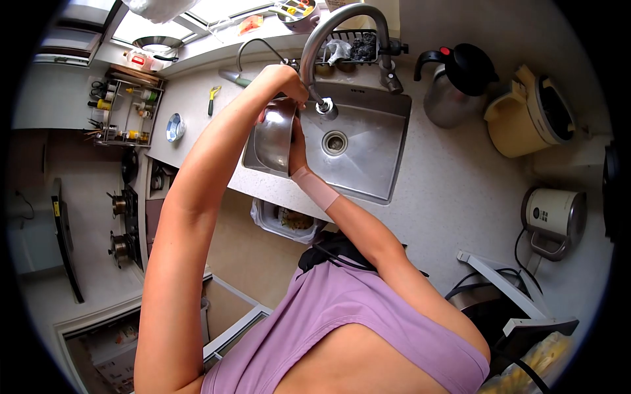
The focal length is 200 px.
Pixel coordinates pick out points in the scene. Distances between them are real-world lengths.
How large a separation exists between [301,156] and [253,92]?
195 millimetres

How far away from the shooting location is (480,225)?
0.452 meters

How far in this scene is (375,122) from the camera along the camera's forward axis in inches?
31.79

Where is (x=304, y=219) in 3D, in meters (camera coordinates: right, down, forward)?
(-0.029, 0.123, 0.887)

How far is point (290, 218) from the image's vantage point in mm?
872

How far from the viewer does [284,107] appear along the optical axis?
1.124ft

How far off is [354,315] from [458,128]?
572 millimetres

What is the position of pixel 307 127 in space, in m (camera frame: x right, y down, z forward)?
(-0.019, -0.299, 0.897)

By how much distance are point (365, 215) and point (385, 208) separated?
235mm

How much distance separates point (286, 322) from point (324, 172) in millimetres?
694

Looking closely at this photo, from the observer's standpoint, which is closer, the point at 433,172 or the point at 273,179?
the point at 433,172

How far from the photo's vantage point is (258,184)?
27.79 inches

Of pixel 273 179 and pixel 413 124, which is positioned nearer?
pixel 413 124

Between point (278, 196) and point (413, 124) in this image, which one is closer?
point (413, 124)

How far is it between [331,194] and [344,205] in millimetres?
32

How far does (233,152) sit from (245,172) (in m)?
0.539

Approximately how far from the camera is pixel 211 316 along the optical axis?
2.047 m

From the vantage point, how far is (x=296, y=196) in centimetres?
66.0

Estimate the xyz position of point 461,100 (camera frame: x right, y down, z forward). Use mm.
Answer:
(340, -208, 328)

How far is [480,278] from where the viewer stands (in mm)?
439

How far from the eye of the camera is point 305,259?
520 mm
